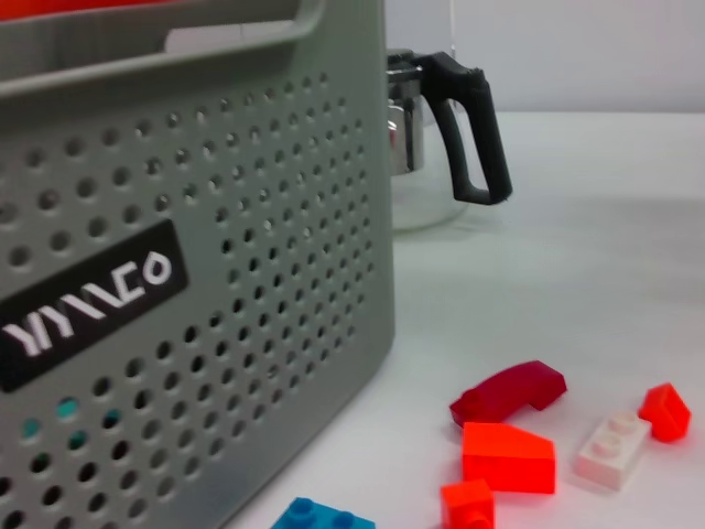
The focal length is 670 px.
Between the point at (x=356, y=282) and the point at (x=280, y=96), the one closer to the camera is the point at (x=280, y=96).
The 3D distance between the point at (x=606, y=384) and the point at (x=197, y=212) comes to 0.197 meters.
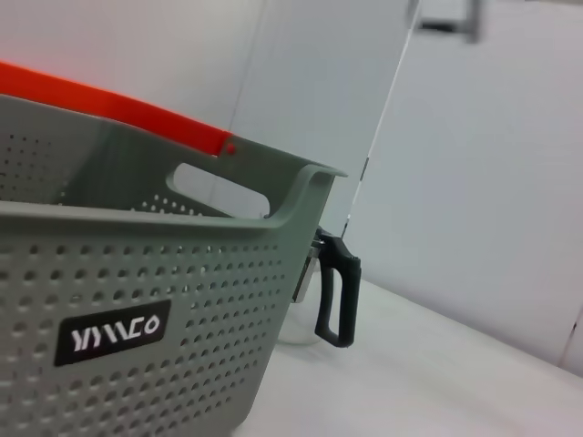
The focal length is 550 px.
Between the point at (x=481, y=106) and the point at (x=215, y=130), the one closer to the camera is the point at (x=215, y=130).
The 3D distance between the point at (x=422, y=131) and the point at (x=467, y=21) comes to 0.180 meters.
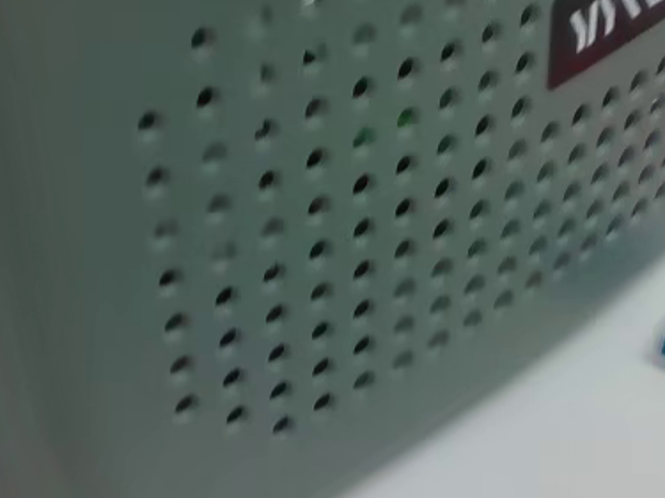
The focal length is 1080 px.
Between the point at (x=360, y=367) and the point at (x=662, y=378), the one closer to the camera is the point at (x=360, y=367).
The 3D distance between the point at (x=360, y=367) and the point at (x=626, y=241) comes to 0.093 meters.
